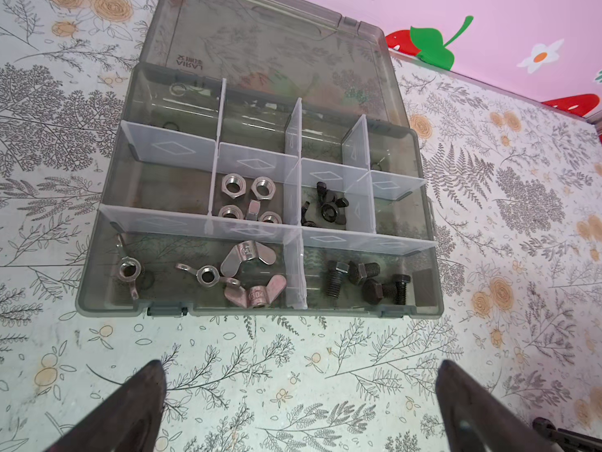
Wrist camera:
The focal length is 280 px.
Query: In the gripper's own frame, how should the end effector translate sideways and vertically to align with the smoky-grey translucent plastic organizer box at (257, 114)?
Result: Left 4.5 cm, then up 4.5 cm.
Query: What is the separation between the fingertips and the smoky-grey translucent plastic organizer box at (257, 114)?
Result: 26.1 cm.
